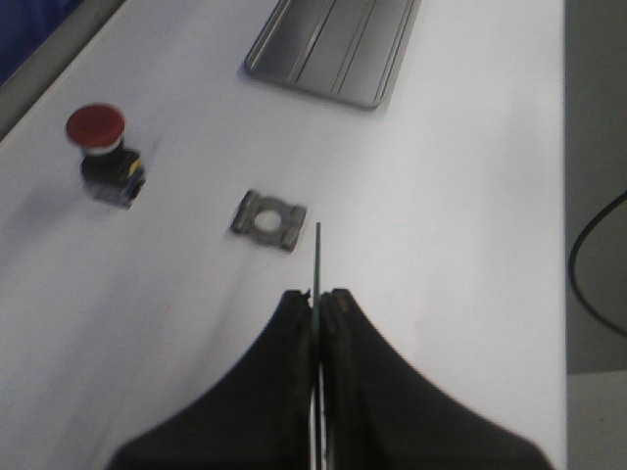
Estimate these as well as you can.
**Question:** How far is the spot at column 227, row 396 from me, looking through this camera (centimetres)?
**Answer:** 7.3 cm.

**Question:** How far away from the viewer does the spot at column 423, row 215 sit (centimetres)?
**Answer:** 41.3 cm.

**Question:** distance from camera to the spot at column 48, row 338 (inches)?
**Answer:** 13.0 in.

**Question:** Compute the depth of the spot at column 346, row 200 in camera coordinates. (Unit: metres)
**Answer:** 0.416 m.

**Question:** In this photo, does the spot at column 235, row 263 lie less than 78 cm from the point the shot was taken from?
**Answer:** Yep.

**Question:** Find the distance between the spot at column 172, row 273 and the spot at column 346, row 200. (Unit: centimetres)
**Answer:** 15.5 cm.

